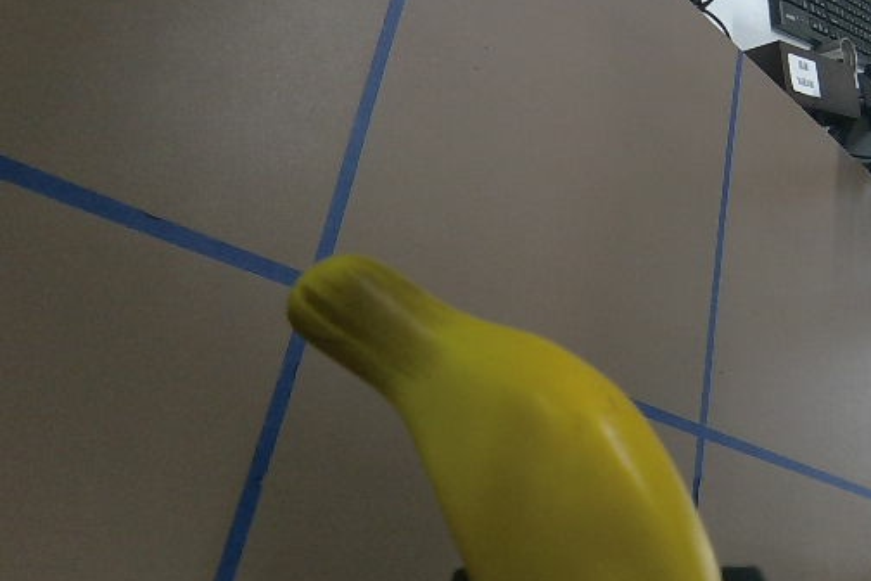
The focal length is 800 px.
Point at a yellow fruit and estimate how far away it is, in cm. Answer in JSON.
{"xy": [559, 486], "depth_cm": 12.0}
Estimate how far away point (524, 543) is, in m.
0.12
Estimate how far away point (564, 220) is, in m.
0.61
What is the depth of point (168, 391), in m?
0.39
